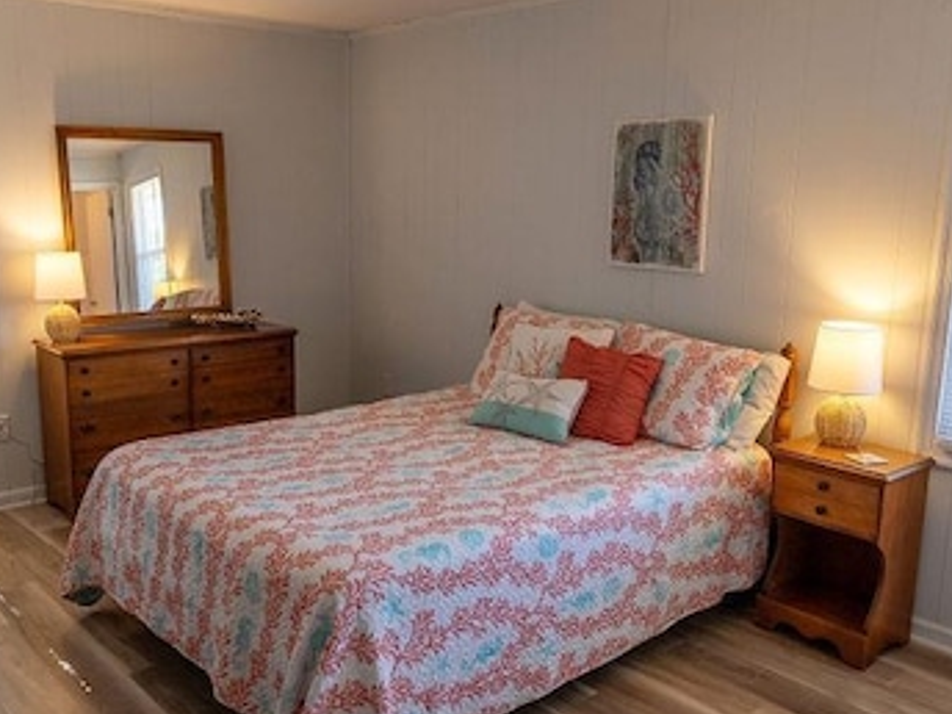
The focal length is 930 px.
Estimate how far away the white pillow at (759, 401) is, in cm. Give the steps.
Edges: (779, 353), (741, 448)
Actual size: about 37.4 cm
Apparent size = sqrt((779 - 741)^2 + (448 - 353)^2) = 102 px
Depth = focal length * actual size / apparent size = 930 * 37.4 / 102 = 341.0 cm
